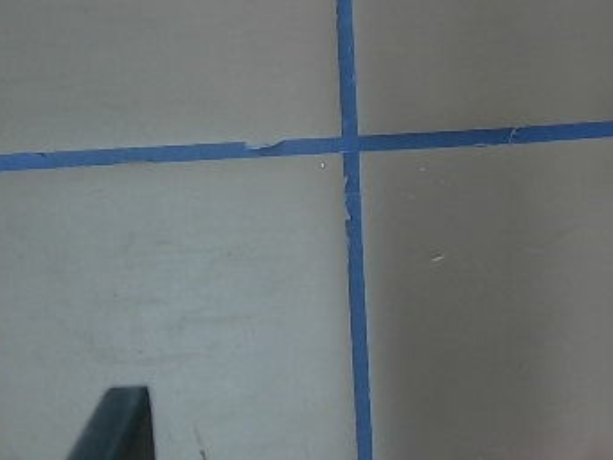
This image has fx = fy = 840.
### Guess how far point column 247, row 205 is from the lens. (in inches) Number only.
20.2

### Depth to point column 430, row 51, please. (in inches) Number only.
19.5

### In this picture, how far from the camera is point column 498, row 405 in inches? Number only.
20.6

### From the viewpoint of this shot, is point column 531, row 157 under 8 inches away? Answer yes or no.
No

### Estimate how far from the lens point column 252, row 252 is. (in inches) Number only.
20.4

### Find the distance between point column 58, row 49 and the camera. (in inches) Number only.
19.9

